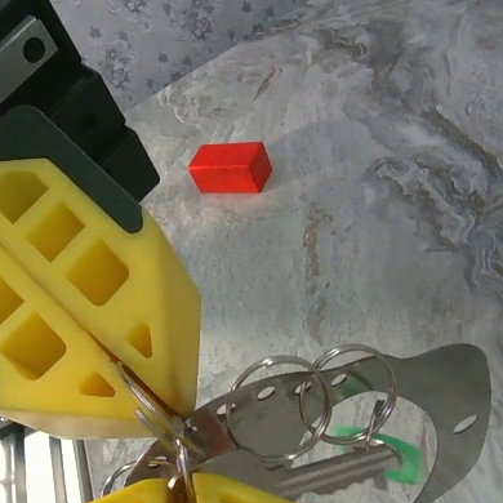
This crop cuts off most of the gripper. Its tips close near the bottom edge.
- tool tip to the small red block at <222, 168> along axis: 0.34 metres
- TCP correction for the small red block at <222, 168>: Right 0.04 metres; up 0.00 metres
